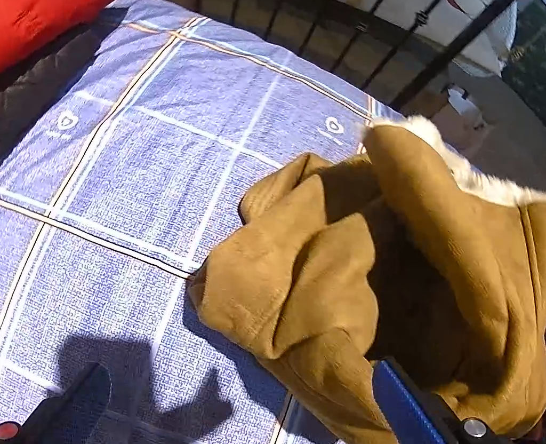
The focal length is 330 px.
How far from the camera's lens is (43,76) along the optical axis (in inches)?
11.70

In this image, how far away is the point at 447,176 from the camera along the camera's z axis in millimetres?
210

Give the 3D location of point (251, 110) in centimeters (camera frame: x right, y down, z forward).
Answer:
(-2.6, -15.2, 42.7)

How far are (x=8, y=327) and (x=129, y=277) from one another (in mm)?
148

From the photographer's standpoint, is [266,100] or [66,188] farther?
[266,100]

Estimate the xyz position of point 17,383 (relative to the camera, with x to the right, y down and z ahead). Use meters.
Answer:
(-0.257, 0.154, 0.224)

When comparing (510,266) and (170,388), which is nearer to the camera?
(510,266)

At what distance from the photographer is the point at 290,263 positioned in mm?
256

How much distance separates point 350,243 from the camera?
0.797 feet

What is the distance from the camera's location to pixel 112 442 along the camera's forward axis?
0.241 m

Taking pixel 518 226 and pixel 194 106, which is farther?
pixel 194 106

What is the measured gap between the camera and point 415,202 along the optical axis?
213 mm

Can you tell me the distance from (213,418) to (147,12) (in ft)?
1.948

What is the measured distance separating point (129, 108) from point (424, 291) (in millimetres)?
381

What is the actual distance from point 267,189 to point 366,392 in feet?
0.822

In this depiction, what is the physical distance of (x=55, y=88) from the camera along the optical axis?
1.082 feet

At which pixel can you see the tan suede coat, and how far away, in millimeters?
[403,282], 242 millimeters

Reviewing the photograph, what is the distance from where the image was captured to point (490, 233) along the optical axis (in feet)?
0.726
